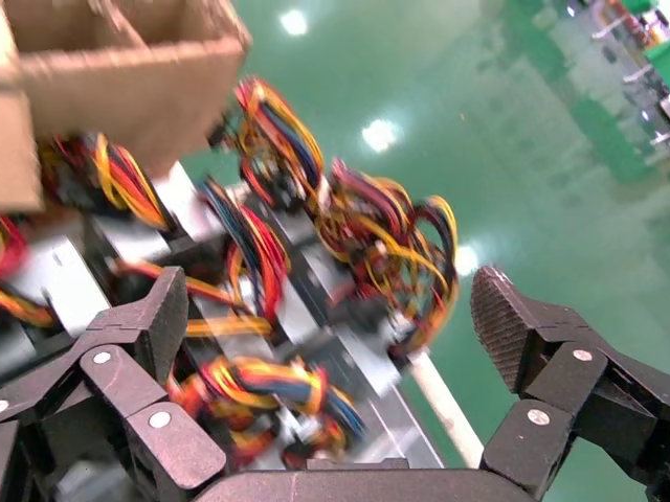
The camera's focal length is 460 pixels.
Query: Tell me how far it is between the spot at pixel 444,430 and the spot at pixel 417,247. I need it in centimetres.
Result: A string stretched from the spot at pixel 444,430 to the spot at pixel 417,247 would measure 25.3 cm.
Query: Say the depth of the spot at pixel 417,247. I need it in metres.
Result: The spot at pixel 417,247 appears at a camera distance of 0.376 m.
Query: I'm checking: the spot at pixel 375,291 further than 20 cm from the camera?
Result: Yep.
